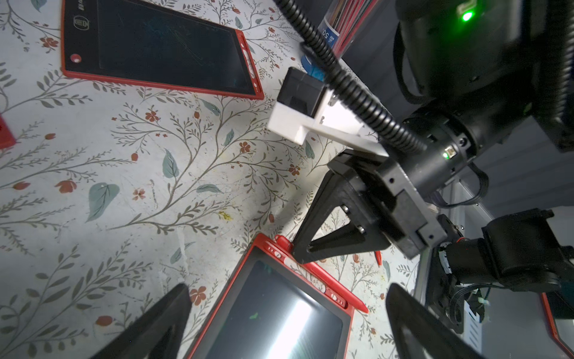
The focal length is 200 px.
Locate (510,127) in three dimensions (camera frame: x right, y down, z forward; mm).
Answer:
(154, -33, 138)

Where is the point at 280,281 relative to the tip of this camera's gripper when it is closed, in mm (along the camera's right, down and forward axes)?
(-7, 49, 115)

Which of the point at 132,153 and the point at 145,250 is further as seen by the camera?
the point at 132,153

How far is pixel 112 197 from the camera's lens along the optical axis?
0.176 m

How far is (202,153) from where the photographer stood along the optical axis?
233 mm

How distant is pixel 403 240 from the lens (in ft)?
0.422

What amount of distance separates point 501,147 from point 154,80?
2.323 ft

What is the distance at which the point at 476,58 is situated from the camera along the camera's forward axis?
109 mm

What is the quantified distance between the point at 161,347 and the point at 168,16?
369 millimetres

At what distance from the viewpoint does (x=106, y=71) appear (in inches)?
8.43

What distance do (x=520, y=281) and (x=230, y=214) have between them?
0.390 m

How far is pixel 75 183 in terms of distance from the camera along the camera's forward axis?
0.168 meters

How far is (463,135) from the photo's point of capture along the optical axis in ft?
0.445

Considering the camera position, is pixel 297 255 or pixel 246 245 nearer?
pixel 297 255

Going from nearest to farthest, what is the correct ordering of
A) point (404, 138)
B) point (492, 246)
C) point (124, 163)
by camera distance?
point (404, 138) → point (124, 163) → point (492, 246)

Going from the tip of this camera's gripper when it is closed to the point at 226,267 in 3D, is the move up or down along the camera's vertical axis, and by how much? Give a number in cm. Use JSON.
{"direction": "down", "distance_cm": 3.0}

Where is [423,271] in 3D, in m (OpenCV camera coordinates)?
(0.222, 0.141, 0.327)

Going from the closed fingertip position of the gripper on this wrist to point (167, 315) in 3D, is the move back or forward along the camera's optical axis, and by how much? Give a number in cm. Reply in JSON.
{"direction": "back", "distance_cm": 1.8}

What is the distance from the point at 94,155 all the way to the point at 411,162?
264 mm

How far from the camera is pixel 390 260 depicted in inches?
12.02

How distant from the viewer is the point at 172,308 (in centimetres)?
8.1

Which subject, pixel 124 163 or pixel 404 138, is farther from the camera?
pixel 124 163

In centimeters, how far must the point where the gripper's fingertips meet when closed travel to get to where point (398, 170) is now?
8.7

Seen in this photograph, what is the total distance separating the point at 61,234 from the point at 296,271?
0.204 metres

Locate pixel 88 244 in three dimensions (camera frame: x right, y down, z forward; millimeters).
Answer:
(-155, 48, 156)

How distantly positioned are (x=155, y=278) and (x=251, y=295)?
8.4 cm

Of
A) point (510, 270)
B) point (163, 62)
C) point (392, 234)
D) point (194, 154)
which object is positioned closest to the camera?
point (392, 234)
